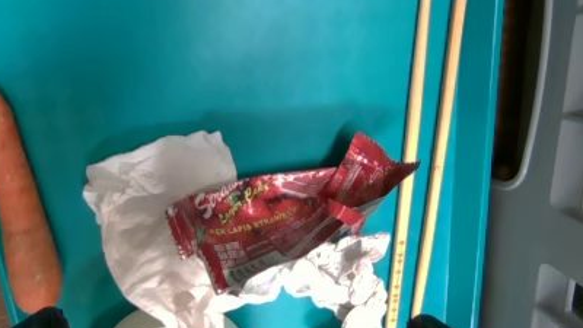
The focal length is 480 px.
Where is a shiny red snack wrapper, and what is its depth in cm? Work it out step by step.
Position in the image: (252, 225)
Edge pixels: (181, 255), (416, 168)
Span in the image = √((416 − 181)² + (255 − 168)²) = 251 px
Actual span ≈ 13.4 cm
Distance from the camera = focal length × actual span / span in the image = 480 × 13.4 / 251 = 25.6 cm
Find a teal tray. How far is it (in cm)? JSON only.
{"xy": [158, 19], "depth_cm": 25.5}
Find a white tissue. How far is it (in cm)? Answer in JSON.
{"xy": [145, 178], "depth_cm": 26.5}
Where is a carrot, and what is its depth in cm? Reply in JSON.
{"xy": [35, 274], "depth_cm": 26.5}
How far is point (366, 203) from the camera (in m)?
0.24
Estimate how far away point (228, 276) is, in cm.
22.8
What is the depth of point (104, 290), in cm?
30.1
